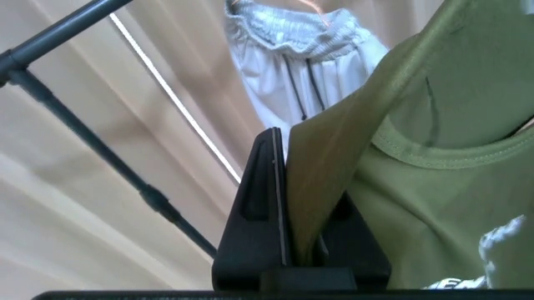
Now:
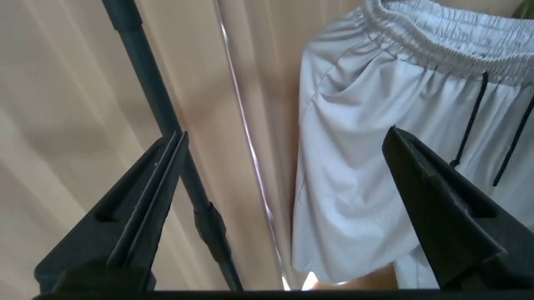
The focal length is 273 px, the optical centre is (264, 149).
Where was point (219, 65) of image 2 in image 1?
[147, 87]
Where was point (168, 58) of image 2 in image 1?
[109, 94]
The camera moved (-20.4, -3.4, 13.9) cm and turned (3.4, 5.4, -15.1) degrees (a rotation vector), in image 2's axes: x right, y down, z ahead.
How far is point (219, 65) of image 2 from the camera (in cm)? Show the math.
Match in image 1: (147, 87)
Lens distortion: small
Corrected for the turn = (147, 87) rotated by (-3.4, -5.4, 15.1) degrees = (137, 69)
Disparity in x = 137 - 219 = -82 px
Pixels from centre = 137 - 264 = -127 px
Depth = (focal length × move right - pixels from centre × move ahead) / disparity = (273 × (-20.4) - (-127) × 13.9) / (-82) = (-5569.2 - (-1765.3)) / (-82) = -3803.9 / (-82) = 46.4 cm
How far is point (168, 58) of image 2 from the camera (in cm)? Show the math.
Match in image 1: (109, 94)
Lens distortion: small
Corrected for the turn = (109, 94) rotated by (-3.4, -5.4, 15.1) degrees = (95, 64)
Disparity in x = 95 - 168 = -73 px
Pixels from centre = 95 - 264 = -169 px
Depth = (focal length × move right - pixels from centre × move ahead) / disparity = (273 × (-20.4) - (-169) × 13.9) / (-73) = (-5569.2 - (-2349.1)) / (-73) = -3220.1 / (-73) = 44.1 cm
